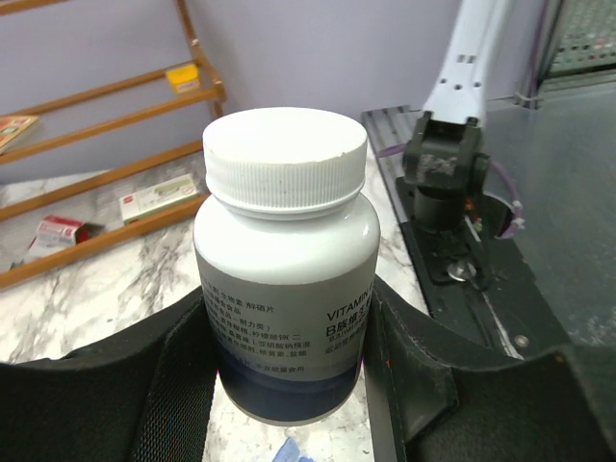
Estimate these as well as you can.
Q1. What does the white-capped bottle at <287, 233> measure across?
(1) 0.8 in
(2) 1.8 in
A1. 2

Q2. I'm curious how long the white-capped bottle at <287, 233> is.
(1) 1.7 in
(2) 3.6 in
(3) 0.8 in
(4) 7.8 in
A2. 2

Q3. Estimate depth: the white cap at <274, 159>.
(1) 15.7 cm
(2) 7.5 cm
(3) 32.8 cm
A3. 2

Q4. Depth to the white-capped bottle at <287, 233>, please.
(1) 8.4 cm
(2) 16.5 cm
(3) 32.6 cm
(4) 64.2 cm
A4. 1

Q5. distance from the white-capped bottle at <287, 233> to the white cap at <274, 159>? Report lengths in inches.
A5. 0.7 in

